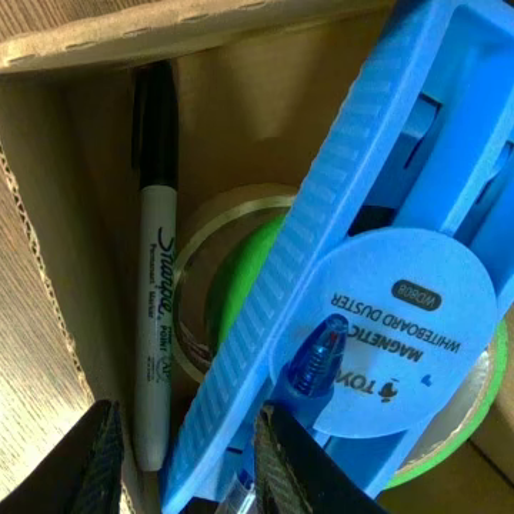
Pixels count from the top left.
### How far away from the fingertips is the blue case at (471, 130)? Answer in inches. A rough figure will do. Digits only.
3

